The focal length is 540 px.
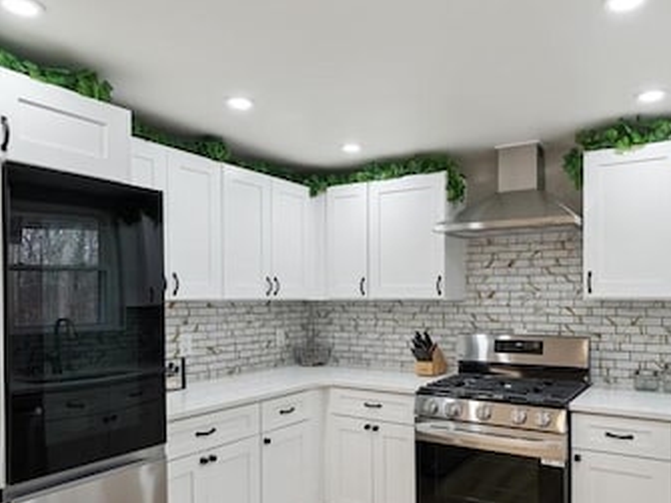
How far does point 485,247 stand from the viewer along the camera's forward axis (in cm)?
356

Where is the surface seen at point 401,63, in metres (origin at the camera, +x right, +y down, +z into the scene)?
(0.28, -0.74, 2.23)

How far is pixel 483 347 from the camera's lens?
3420mm

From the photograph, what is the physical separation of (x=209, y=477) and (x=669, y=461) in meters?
2.18

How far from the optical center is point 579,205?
3248 millimetres

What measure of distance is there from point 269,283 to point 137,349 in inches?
59.4

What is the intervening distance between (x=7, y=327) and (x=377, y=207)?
243 cm

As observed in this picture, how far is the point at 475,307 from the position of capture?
3.55 meters

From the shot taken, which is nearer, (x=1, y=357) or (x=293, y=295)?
(x=1, y=357)

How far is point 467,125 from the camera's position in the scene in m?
2.96

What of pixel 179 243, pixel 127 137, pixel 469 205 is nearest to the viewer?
pixel 127 137

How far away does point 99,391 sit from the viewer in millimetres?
1855

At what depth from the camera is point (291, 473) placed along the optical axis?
3086 millimetres

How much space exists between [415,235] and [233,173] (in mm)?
1190

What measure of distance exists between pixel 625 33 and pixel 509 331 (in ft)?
6.45

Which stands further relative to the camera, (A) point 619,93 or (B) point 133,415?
(A) point 619,93

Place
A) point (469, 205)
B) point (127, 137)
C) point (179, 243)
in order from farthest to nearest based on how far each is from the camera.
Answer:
point (469, 205)
point (179, 243)
point (127, 137)

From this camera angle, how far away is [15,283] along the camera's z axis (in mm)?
1687

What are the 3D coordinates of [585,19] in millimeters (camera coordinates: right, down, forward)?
(848, -768, 1828)

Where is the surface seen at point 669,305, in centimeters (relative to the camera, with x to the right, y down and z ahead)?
(190, 31, 286)

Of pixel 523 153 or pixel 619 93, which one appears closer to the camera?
pixel 619 93

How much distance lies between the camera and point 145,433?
1.99 m

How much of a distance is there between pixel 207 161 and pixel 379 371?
1845 mm
